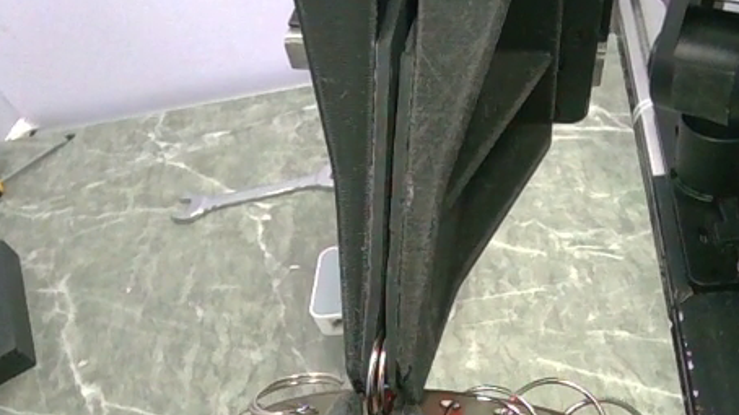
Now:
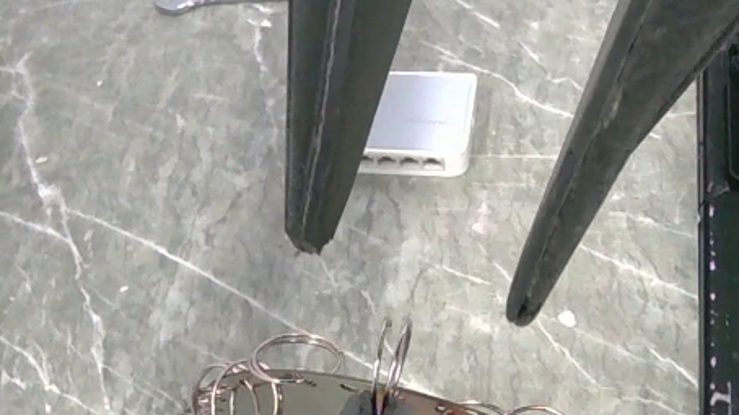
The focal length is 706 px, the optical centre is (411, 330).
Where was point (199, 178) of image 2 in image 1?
[219, 358]
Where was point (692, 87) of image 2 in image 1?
[645, 209]
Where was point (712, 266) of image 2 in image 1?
[690, 365]
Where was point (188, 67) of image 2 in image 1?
[202, 264]
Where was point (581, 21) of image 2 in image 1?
[542, 170]
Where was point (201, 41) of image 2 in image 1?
[212, 241]
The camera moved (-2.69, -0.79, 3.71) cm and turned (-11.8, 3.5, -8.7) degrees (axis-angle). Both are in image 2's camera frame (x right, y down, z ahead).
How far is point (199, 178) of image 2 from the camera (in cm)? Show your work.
In image 1: (219, 358)
Lens distortion: small
Corrected for the turn = (219, 358) rotated by (11.8, -3.5, 8.7) degrees = (177, 177)
Shift in x = 177 - 199 = -22 px
Pixels from centre = 177 - 411 = -234 px
Depth = (focal length * move right - pixels from centre * move ahead) / shift = (706 * (-2.69) - (-234) * 3.71) / (-22) = (-1899.14 - (-868.14)) / (-22) = -1031 / (-22) = 46.9 cm
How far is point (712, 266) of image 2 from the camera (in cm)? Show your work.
In image 1: (690, 365)
Lens distortion: small
Corrected for the turn = (690, 365) rotated by (11.8, -3.5, 8.7) degrees = (645, 258)
Shift in x = 645 - 712 = -67 px
Pixels from centre = 645 - 411 = 234 px
Depth = (focal length * move right - pixels from centre * move ahead) / shift = (706 * (-2.69) - 234 * 3.71) / (-67) = (-1899.14 - 868.14) / (-67) = -2767.28 / (-67) = 41.3 cm
